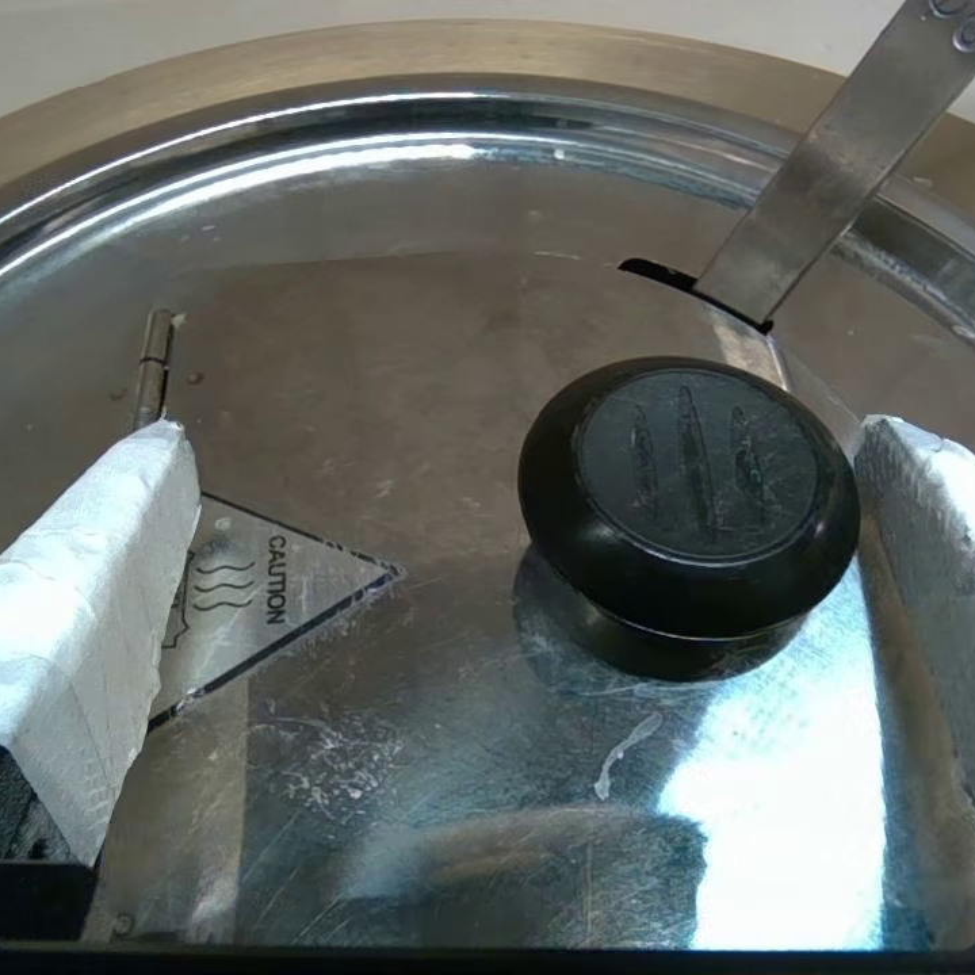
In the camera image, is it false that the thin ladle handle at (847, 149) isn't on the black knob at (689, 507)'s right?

yes

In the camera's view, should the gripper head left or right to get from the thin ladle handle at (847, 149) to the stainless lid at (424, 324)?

left

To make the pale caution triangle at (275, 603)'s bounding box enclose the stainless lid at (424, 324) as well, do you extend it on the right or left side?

right

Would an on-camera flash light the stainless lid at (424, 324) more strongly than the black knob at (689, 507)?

no

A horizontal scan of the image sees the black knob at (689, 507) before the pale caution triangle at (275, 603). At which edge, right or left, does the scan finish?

left

